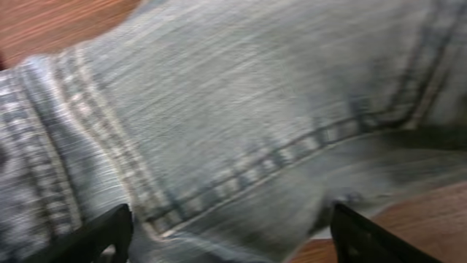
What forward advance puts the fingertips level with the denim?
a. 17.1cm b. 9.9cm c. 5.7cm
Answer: c. 5.7cm
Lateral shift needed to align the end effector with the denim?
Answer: Right by 0.6cm.
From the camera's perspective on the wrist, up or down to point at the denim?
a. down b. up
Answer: b. up
